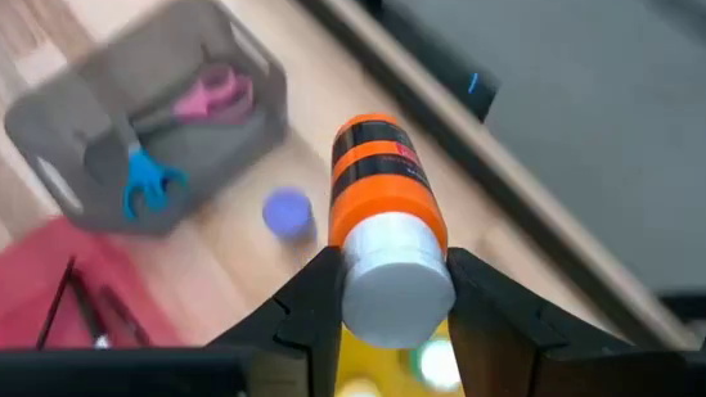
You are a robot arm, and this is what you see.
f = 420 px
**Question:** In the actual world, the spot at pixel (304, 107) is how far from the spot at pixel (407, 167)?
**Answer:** 31 cm.

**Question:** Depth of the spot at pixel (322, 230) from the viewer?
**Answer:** 38 cm.

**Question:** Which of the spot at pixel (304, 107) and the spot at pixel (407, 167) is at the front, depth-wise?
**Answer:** The spot at pixel (407, 167).

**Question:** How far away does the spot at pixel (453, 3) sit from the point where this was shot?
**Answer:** 151 cm.

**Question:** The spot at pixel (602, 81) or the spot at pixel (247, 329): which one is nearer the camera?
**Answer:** The spot at pixel (247, 329).

